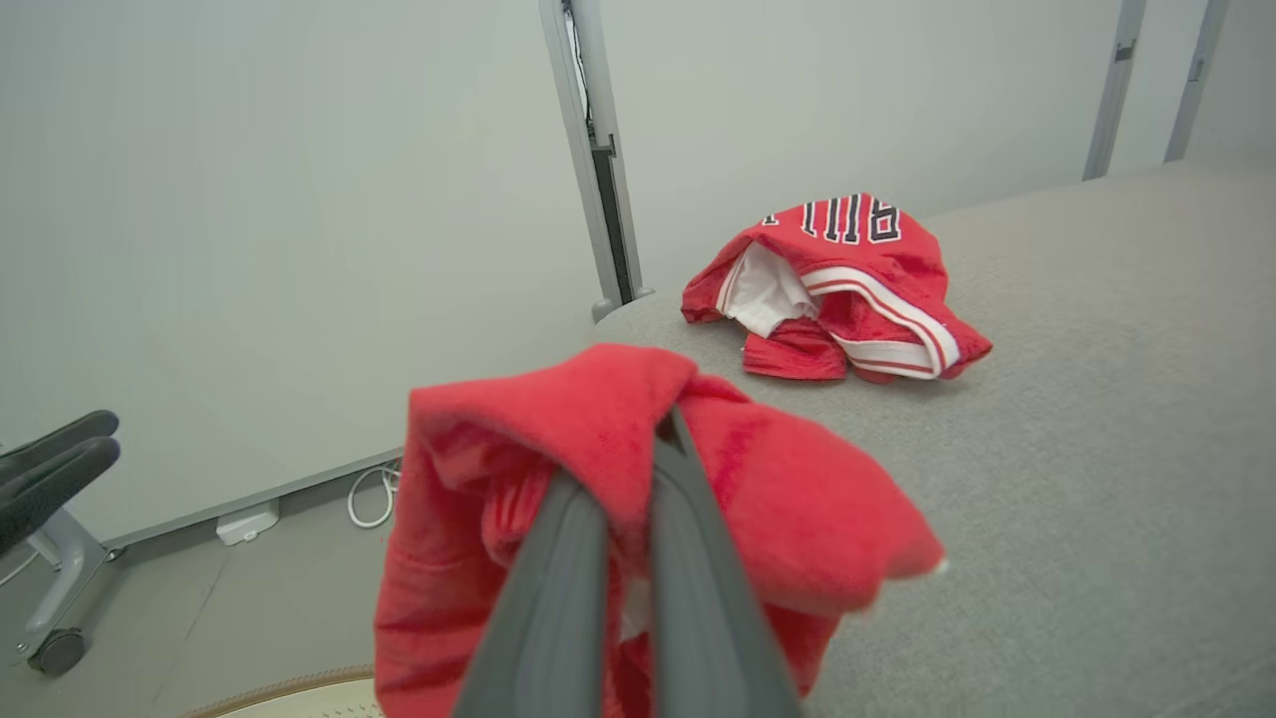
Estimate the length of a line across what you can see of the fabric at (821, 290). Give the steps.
True size ≈ 20.2 cm
Edges: (683, 298), (947, 283)
Apparent size = sqrt((947 - 683)^2 + (298 - 283)^2) = 264 px
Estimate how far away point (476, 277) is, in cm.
75.4
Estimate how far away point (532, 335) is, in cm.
82.7
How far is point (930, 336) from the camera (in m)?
0.30
